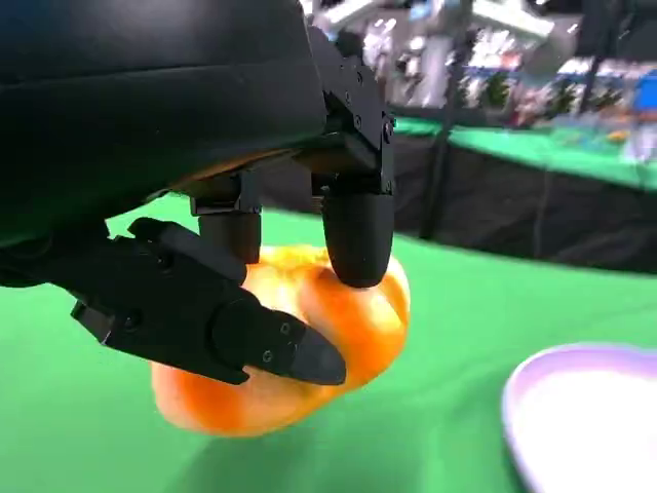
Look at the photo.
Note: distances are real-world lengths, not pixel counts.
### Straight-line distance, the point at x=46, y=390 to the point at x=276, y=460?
They're about 0.149 meters apart.

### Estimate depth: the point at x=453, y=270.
Roughly 0.450 meters.

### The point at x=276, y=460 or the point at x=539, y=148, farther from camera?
The point at x=539, y=148 is the farther one.

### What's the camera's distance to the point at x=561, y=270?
0.467 meters from the camera.

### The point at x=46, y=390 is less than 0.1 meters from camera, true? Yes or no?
no

